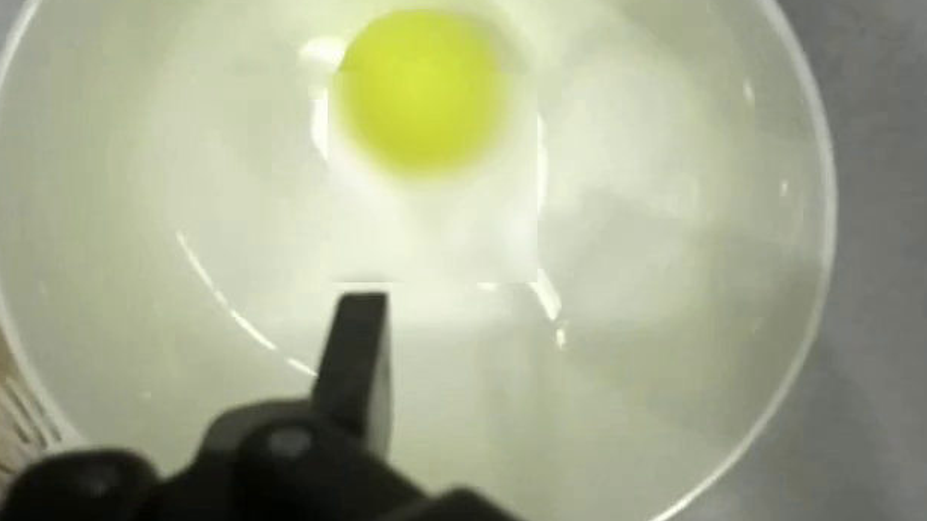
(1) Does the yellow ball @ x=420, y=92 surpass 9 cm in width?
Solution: No
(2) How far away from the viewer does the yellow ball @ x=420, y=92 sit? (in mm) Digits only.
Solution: 250
